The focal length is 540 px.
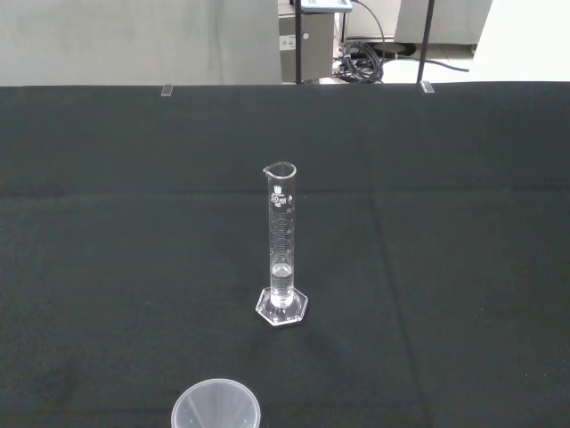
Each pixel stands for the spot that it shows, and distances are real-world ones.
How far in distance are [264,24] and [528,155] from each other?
3.381ft

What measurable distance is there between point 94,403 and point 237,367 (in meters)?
0.144

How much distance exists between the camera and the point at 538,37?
1.632 m

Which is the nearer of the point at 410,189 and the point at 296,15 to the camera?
the point at 410,189

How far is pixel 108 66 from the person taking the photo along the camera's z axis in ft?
5.598

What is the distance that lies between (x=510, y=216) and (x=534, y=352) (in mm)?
230

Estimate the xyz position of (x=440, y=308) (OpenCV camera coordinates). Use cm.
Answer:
(17.9, 10.9, 64.0)

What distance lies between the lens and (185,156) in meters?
0.867

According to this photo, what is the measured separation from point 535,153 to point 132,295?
658 mm

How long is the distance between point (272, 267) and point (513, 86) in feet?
2.362

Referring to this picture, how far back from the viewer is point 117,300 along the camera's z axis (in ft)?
2.107

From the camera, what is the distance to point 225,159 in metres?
0.864

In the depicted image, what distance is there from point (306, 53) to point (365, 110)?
116.9 centimetres

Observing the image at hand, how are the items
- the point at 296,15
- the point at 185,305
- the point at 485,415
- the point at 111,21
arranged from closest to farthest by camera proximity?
the point at 485,415 < the point at 185,305 < the point at 111,21 < the point at 296,15

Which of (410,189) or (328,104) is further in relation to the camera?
(328,104)

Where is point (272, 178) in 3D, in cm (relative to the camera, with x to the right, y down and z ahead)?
(-1.4, -3.4, 50.4)

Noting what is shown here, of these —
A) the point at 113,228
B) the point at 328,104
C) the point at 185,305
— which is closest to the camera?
the point at 185,305

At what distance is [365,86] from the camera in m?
1.052

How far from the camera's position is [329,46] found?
2.083 meters

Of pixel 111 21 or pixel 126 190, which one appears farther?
pixel 111 21

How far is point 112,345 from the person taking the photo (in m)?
0.596

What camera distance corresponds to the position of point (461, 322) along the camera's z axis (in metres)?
0.625

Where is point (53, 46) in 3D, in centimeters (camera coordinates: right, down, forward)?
(-70.4, -50.7, 165.6)
